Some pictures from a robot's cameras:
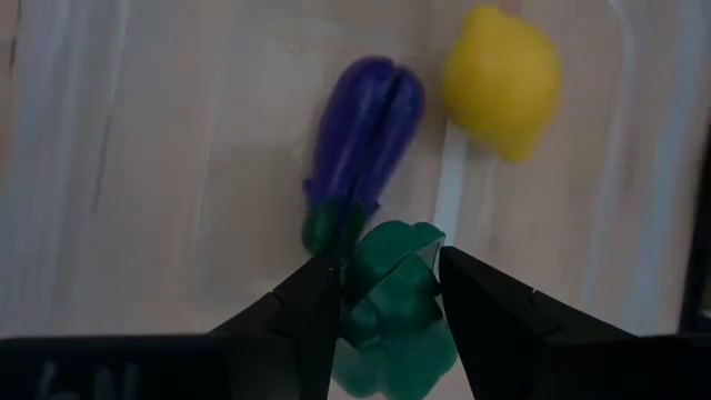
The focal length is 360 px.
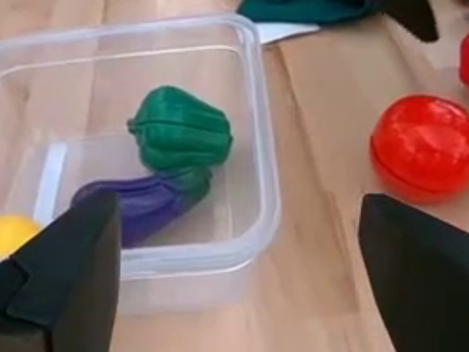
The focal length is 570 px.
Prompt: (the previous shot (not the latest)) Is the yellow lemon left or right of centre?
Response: right

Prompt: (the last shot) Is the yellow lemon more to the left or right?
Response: left

